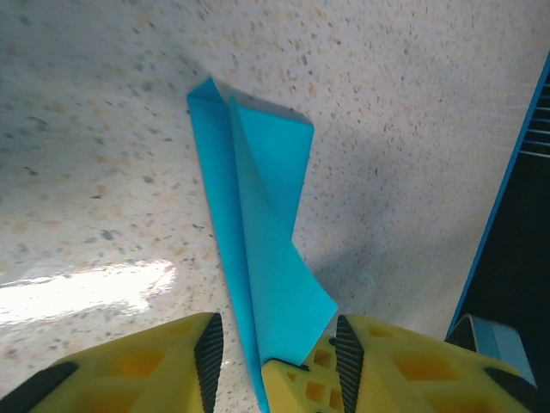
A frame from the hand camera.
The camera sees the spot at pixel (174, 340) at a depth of 2.8 inches.
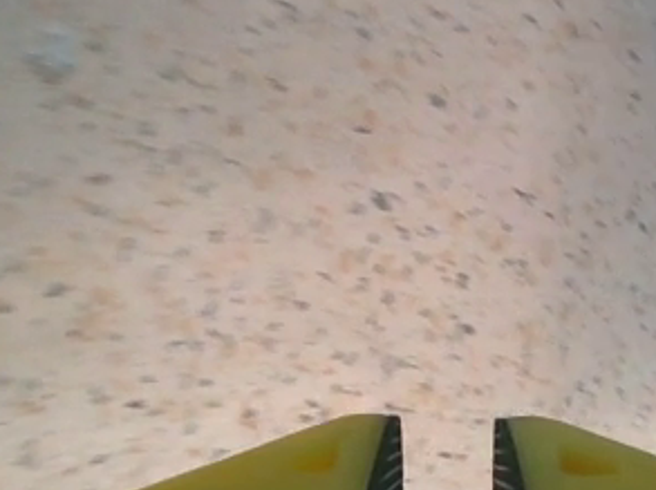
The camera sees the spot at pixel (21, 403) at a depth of 6.5 inches.
